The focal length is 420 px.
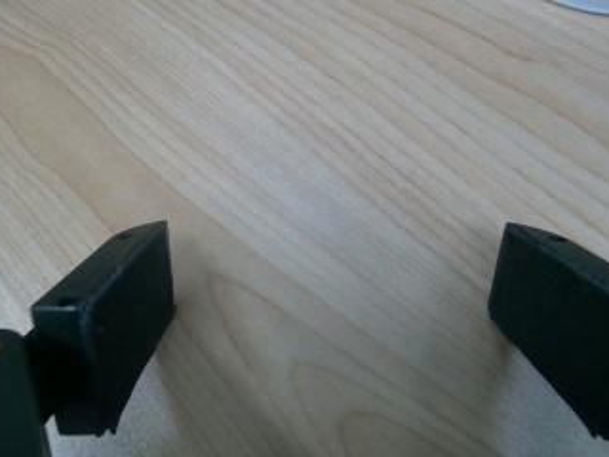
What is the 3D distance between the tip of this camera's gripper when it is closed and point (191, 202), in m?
0.039

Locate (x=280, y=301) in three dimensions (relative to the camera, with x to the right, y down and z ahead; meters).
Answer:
(-0.006, 0.018, 0.102)

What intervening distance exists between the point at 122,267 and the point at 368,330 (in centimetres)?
5.8

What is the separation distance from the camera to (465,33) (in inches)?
5.92

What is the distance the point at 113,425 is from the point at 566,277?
7.8cm

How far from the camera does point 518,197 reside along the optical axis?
0.118 meters

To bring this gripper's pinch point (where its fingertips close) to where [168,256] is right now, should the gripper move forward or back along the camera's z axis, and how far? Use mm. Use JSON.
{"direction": "back", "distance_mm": 27}

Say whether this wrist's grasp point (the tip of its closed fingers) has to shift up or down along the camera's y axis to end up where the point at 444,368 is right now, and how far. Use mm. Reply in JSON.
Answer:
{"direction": "down", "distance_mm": 26}

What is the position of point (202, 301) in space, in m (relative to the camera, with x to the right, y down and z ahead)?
(-0.025, 0.018, 0.101)

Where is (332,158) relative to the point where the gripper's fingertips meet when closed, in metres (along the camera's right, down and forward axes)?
(0.003, -0.027, 0.010)

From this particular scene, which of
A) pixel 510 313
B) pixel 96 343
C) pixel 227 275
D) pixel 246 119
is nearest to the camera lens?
pixel 96 343

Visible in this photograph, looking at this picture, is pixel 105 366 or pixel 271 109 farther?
pixel 271 109

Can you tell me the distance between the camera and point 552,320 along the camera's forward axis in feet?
0.241

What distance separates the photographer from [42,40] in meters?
0.145

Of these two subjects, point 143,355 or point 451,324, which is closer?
point 143,355

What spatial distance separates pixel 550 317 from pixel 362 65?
101mm

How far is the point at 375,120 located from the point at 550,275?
0.240 ft

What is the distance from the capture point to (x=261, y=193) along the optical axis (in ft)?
0.382

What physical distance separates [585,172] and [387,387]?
8.7cm

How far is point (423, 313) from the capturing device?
0.101 m

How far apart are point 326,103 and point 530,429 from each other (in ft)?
0.335

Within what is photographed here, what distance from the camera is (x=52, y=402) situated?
0.196 ft

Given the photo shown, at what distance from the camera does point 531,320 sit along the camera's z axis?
79mm

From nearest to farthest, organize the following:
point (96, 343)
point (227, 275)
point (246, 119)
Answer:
1. point (96, 343)
2. point (227, 275)
3. point (246, 119)

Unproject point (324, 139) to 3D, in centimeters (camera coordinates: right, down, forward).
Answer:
(0.6, -2.7, 12.6)

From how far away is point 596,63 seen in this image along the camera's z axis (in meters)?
0.144

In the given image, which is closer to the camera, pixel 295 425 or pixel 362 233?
pixel 295 425
